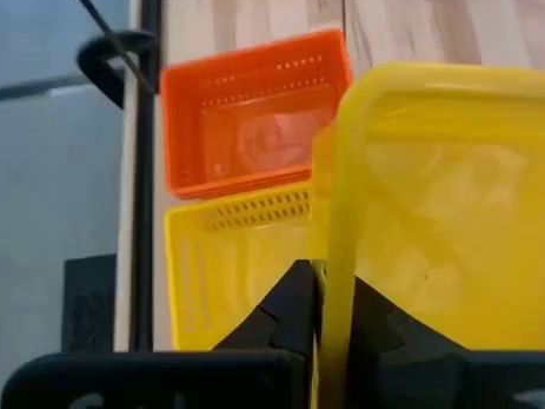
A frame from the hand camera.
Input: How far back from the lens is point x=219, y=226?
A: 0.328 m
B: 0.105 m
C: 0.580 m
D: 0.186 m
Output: A
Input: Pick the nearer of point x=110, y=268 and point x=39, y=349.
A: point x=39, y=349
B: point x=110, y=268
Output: B
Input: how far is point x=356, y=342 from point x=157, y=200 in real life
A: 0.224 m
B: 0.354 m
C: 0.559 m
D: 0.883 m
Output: B
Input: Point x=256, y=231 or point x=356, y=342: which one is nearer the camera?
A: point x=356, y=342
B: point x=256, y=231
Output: A
